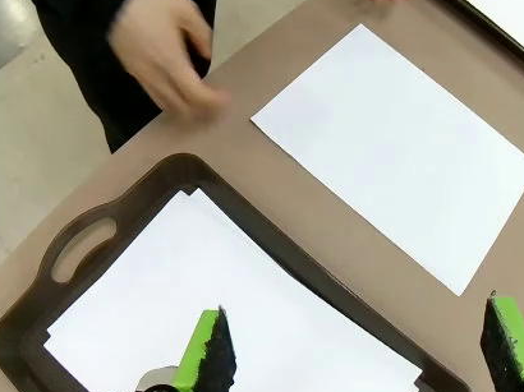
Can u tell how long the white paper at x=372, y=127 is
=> 29.5 centimeters
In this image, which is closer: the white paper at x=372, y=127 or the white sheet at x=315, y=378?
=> the white sheet
